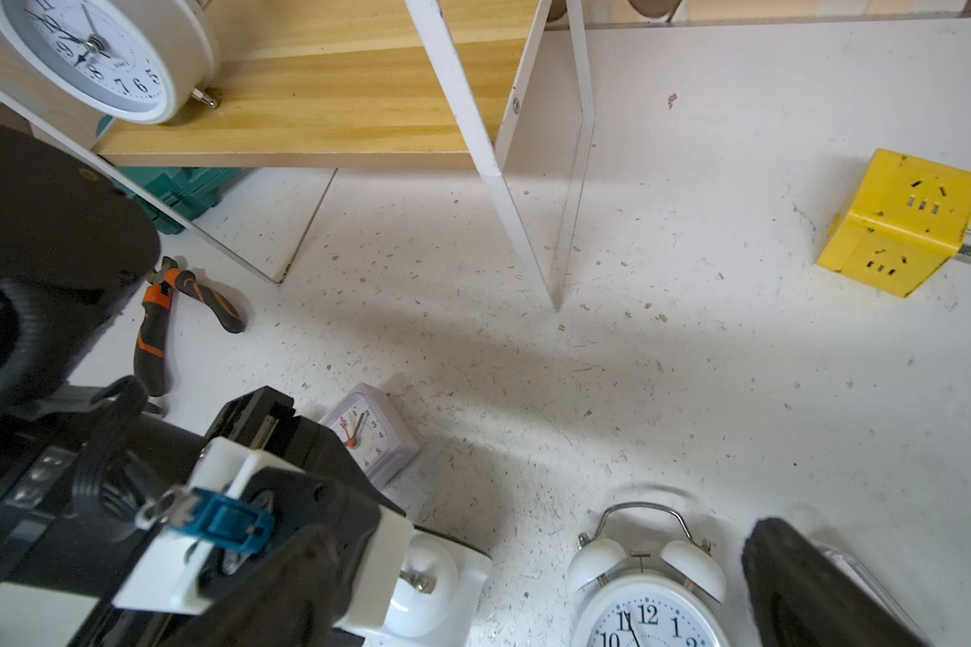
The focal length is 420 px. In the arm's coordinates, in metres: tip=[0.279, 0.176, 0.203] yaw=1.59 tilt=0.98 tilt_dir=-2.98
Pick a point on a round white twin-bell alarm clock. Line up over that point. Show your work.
Round white twin-bell alarm clock: at (647, 641)
Where the gripper would land: (598, 558)
Gap right in the picture ≈ 0.023 m
Gap up in the picture ≈ -0.035 m
Picture right, in the arm's axes = (cos(yaw), sin(yaw)) = (cos(1.59), sin(1.59)) = (-0.019, 1.000)
Picture up, in the arm's axes = (-sin(yaw), cos(yaw)) = (-1.000, -0.019)
Move = gap right * picture right + gap up * picture up = 0.023 * (-0.019, 1.000) + (-0.035) * (-1.000, -0.019) = (0.035, 0.024) m
Goal = tip + move = (0.279, 0.176) + (0.035, 0.024) = (0.314, 0.200) m
Length of the move = sqrt(0.035^2 + 0.024^2) = 0.042 m
Lined up to begin with (within 0.02 m)? 0.042 >= 0.02, so no
